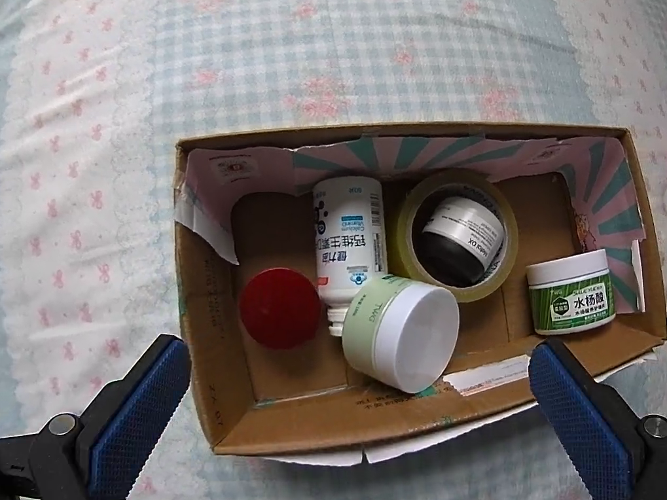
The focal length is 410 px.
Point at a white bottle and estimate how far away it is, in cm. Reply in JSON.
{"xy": [348, 205], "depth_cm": 26.6}
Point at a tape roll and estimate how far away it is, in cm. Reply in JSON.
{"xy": [406, 222], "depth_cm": 28.0}
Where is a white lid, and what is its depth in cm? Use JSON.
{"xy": [588, 264], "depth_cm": 26.3}
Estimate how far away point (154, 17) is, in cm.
31.3
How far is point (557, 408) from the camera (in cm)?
9.1
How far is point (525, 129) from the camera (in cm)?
24.5
